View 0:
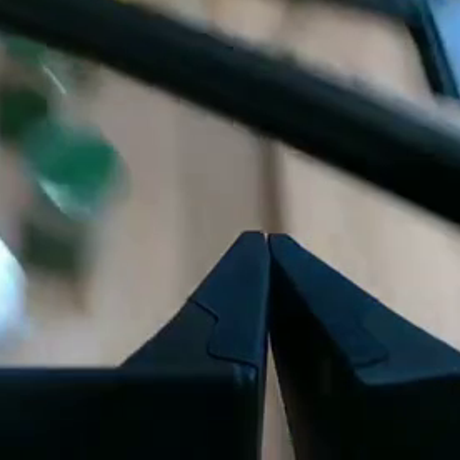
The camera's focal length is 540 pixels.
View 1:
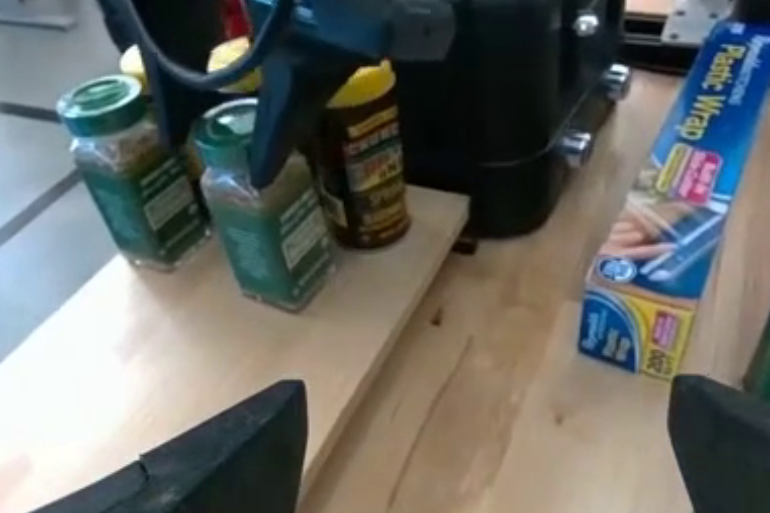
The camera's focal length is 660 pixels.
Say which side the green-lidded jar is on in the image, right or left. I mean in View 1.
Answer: Left
